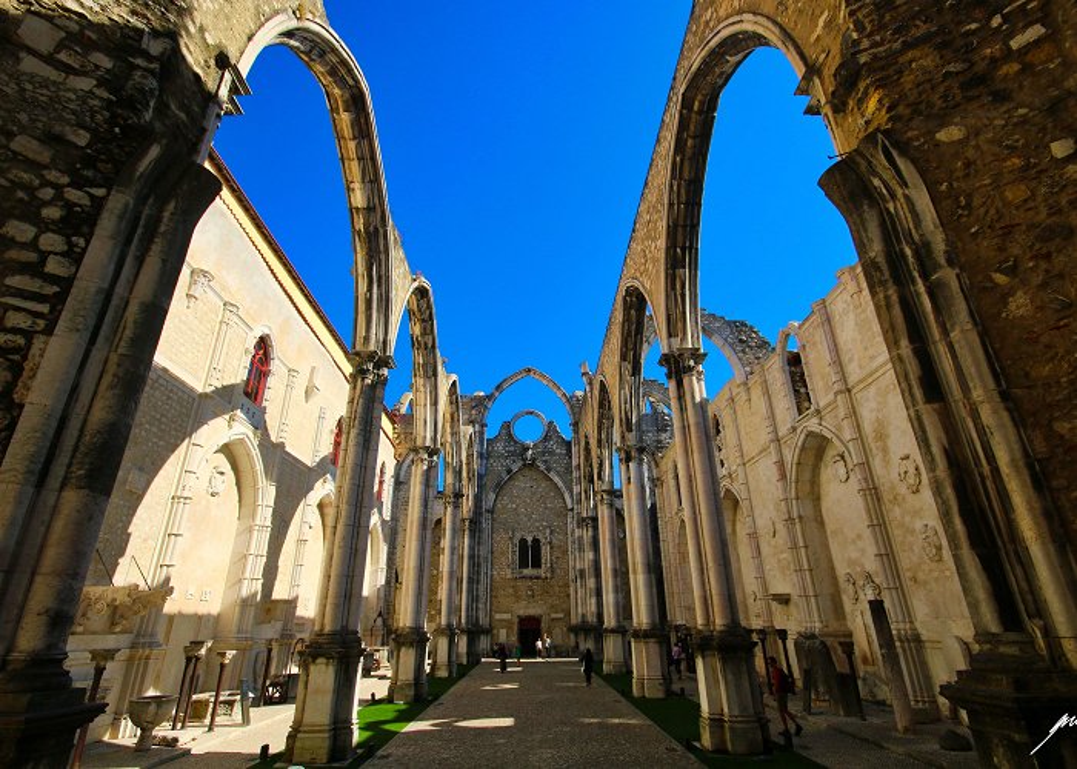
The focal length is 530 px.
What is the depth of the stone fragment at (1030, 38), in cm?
351.4
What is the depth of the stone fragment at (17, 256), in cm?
323.4
